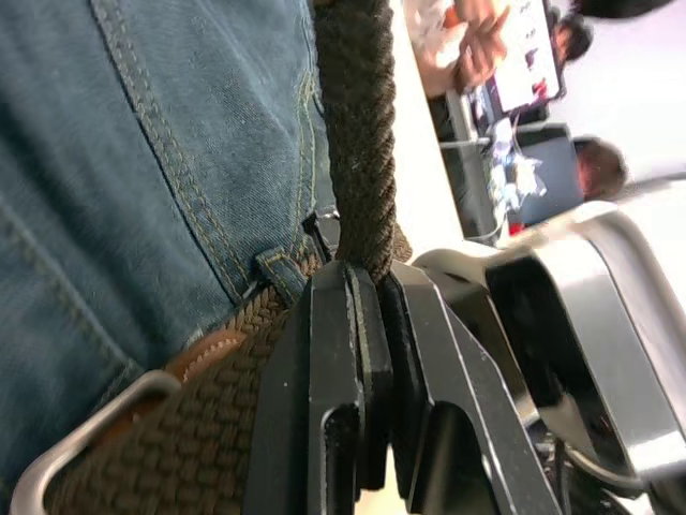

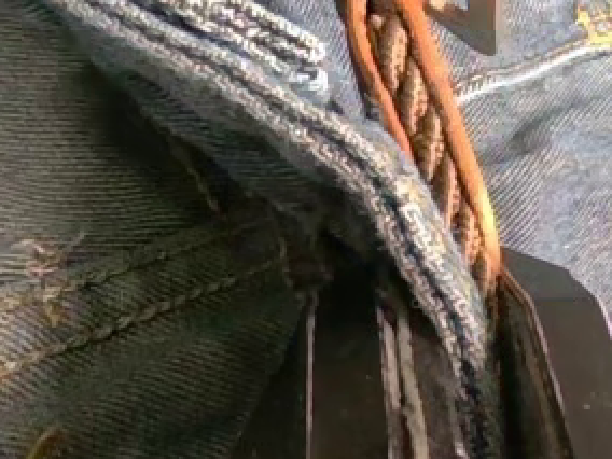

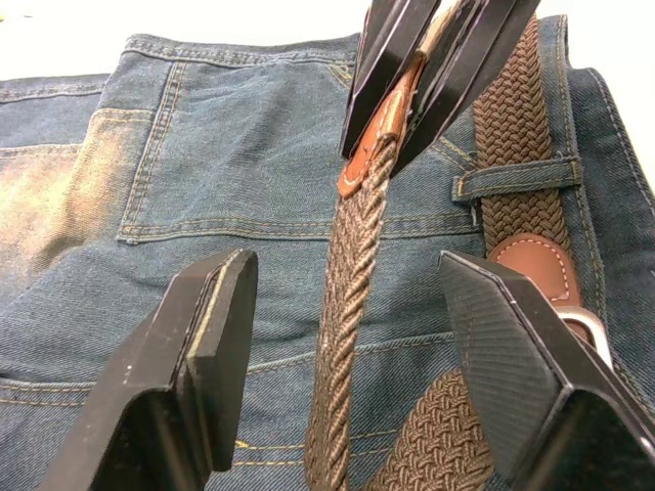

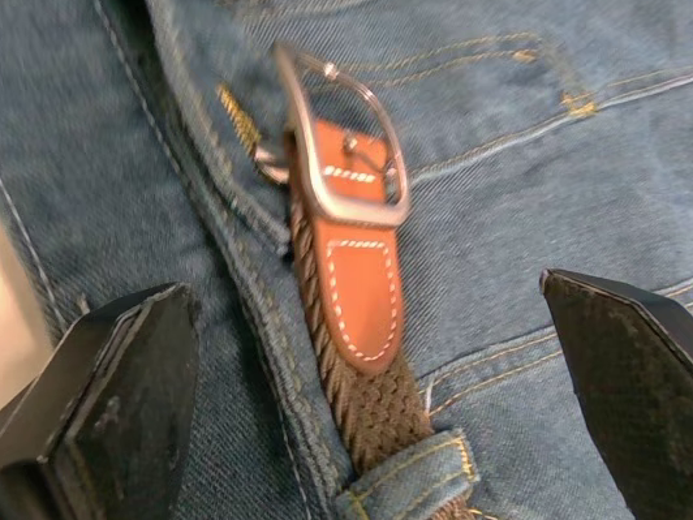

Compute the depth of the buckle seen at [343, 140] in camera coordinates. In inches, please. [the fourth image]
4.8
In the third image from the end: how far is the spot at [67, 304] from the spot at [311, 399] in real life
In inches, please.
1.8
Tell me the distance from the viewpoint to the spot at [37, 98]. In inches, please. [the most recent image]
4.3
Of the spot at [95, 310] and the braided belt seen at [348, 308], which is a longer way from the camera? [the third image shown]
spot at [95, 310]
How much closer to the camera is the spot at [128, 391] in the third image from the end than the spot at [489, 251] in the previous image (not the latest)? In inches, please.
2.9
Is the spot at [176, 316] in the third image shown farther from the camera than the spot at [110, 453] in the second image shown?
No.
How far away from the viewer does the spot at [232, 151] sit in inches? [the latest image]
4.5
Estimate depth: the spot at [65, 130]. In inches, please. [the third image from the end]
4.3
